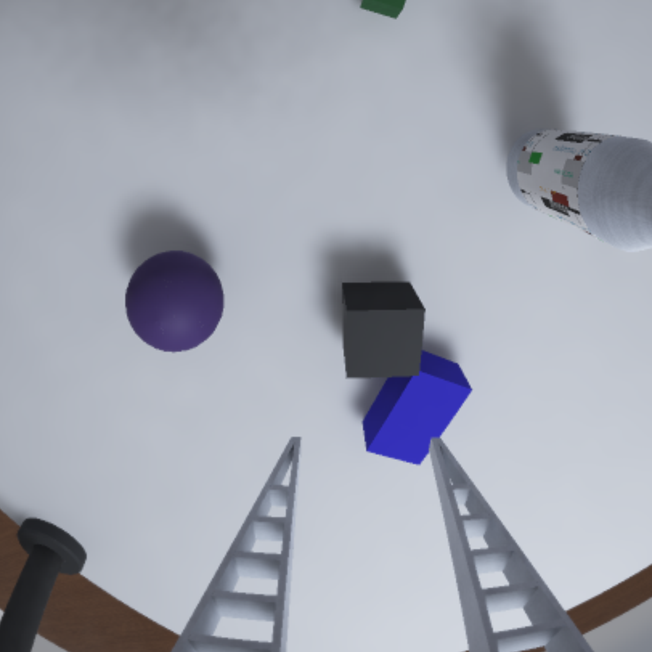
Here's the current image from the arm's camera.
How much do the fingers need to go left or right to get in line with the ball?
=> 88 millimetres to the left
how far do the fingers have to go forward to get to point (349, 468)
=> Roughly 152 millimetres
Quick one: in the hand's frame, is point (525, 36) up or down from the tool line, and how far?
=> 146 millimetres up
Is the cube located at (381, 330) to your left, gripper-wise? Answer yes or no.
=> No
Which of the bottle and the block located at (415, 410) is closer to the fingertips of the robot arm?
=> The bottle
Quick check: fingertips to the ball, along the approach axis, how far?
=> Roughly 96 millimetres
